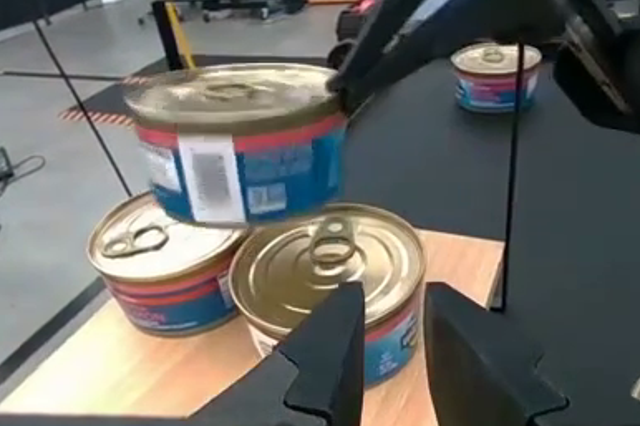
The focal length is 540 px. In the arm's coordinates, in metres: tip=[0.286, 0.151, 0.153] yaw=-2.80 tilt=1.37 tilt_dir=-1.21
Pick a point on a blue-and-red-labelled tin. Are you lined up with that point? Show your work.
Blue-and-red-labelled tin: pixel (241, 141)
Going straight down, the gripper lands: below the picture
Gap right in the picture: about -0.044 m
Gap up in the picture: about 0.086 m
Picture right, in the arm's axes = (cos(yaw), sin(yaw)) = (cos(-2.80), sin(-2.80)) = (-0.942, -0.335)
Picture up, in the arm's axes = (-sin(yaw), cos(yaw)) = (0.335, -0.942)
Move = gap right * picture right + gap up * picture up = -0.044 * (-0.942, -0.335) + 0.086 * (0.335, -0.942) = (0.070, -0.066) m
Target = tip + move = (0.286, 0.151) + (0.070, -0.066) = (0.356, 0.085) m
Distance to move = sqrt(0.070^2 + (-0.066)^2) = 0.096 m
Lined up (within 0.02 m)? 0.096 >= 0.02, so no
